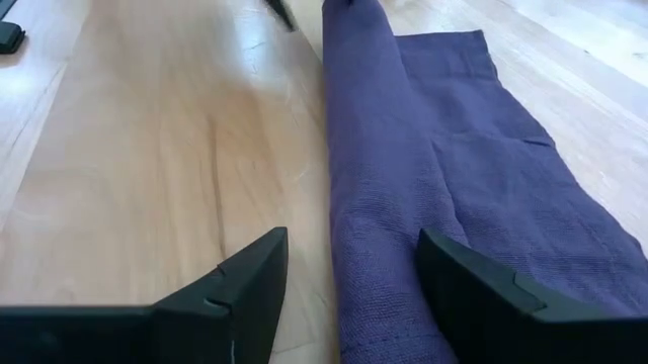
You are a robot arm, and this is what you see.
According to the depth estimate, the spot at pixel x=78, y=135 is 13.2 centimeters from the camera.
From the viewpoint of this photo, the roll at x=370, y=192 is 11.9 centimeters away.
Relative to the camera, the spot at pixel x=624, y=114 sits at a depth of 18.7 centimeters.
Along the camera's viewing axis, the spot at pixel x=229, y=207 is 11.7 centimeters out.
